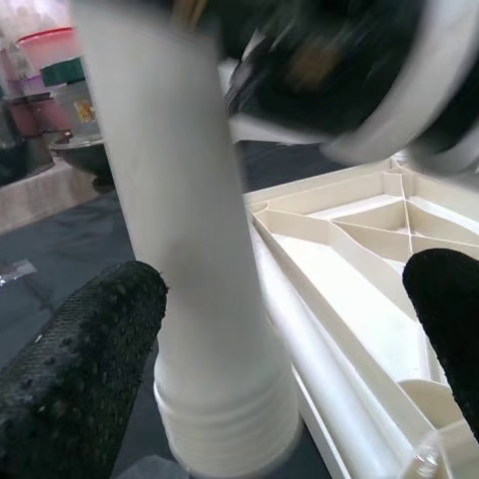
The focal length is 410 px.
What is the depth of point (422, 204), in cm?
46.1
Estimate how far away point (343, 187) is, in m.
0.52
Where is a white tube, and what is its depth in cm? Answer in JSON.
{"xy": [224, 384], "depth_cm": 13.0}
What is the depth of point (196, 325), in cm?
12.4
